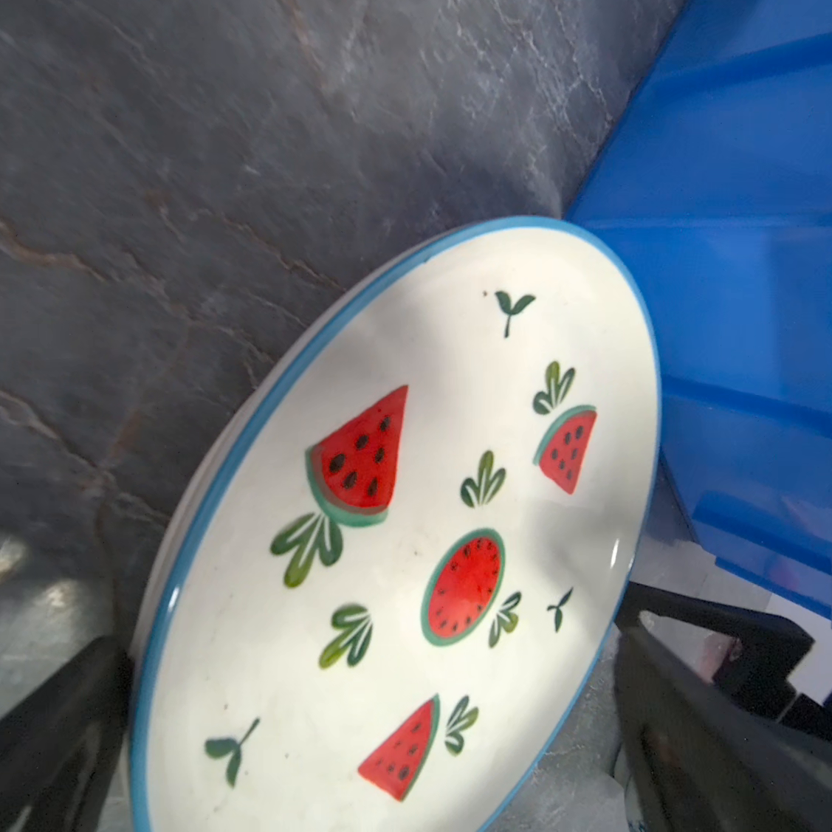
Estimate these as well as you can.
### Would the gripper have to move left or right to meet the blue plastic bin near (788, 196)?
right

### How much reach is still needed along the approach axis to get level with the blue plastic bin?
0.082 m

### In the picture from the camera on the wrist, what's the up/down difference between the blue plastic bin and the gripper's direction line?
up by 0.068 m

